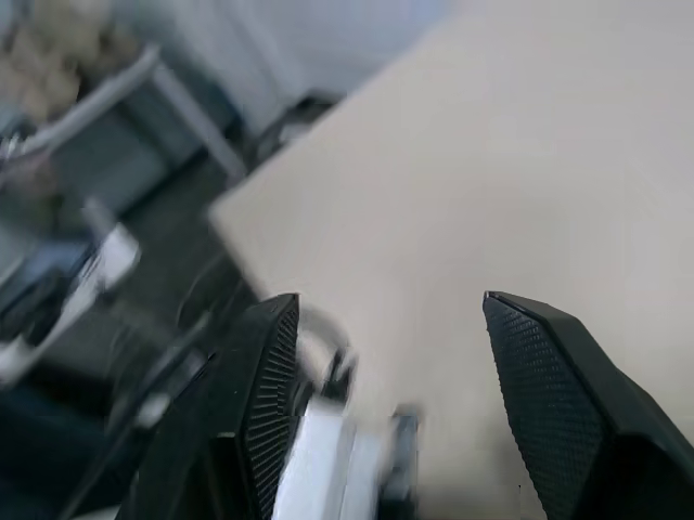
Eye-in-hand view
Prompt: Which is nearest the camera out of pixel x=282, y=354 and pixel x=248, y=471?
Response: pixel x=248, y=471

Prompt: Say the depth of pixel x=583, y=406.
Response: roughly 6.2cm

Prompt: Camera distance of pixel x=290, y=308?
Response: roughly 9.2cm

Prompt: What distance is pixel x=536, y=325 from the camera at?
Response: roughly 7.7cm

Prompt: From the camera, how far is pixel x=598, y=400?
Response: roughly 6.1cm

Prompt: Give me the direct distance from pixel x=282, y=354 to pixel x=290, y=308.
Response: roughly 1.3cm

